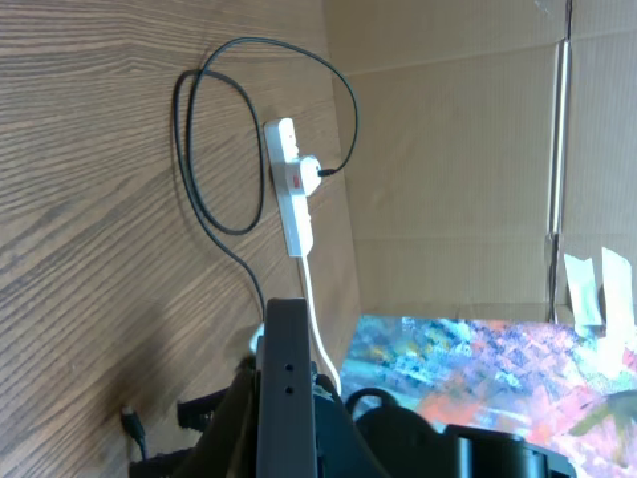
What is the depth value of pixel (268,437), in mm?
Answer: Approximately 68 millimeters.
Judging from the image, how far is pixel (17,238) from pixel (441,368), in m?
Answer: Close to 1.070 meters.
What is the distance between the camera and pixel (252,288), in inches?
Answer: Pixel (252,288) sits about 21.6 inches away.
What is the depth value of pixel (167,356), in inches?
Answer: The camera is 15.1 inches from pixel (167,356).
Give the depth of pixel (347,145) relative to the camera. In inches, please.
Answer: It's 38.6 inches away.
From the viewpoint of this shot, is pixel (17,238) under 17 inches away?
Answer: Yes.
